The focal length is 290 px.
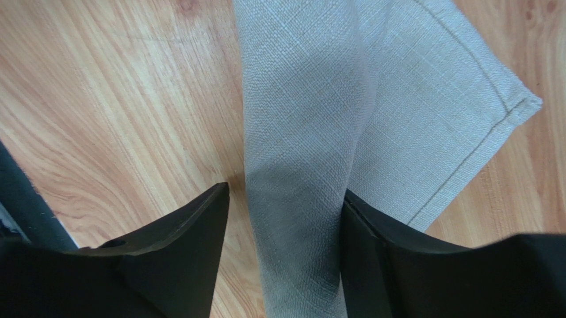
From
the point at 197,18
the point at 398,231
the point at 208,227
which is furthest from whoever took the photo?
the point at 197,18

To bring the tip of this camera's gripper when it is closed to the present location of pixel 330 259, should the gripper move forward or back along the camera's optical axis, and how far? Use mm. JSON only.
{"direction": "back", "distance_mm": 22}

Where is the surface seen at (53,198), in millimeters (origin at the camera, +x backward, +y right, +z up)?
(-152, -122, -22)

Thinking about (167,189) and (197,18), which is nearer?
(197,18)

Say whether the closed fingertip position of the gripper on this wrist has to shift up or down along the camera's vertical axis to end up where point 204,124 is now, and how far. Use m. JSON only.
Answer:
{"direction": "up", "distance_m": 0.034}

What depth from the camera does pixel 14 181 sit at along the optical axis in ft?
0.500

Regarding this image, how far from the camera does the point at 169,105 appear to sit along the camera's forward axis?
14.3cm

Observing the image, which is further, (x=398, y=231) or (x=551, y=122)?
(x=551, y=122)

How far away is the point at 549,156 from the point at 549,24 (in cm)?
7.2

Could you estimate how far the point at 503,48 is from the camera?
5.69 inches

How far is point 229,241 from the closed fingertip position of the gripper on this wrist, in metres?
0.045

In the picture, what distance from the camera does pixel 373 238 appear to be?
7.9cm

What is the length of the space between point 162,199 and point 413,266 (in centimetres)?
13.5

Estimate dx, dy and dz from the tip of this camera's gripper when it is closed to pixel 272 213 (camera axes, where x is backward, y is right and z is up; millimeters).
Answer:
(20, -2, -8)

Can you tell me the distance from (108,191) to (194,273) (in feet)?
0.295

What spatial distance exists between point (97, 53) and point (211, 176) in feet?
0.265

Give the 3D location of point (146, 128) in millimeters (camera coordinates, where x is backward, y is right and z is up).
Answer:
(-145, -68, 15)

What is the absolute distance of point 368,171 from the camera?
0.515ft

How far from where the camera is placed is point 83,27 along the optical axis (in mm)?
131

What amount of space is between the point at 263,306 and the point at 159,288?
129mm

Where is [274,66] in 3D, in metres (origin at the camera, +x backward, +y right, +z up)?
(-0.113, -0.002, 0.036)

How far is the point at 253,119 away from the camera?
0.123 meters

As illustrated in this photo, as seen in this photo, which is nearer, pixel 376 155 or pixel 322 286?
pixel 322 286

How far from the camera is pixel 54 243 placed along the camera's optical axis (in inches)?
6.73

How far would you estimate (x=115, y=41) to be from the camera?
134 millimetres

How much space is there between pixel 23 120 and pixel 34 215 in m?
0.061

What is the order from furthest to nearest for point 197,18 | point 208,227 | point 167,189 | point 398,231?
1. point 167,189
2. point 197,18
3. point 208,227
4. point 398,231
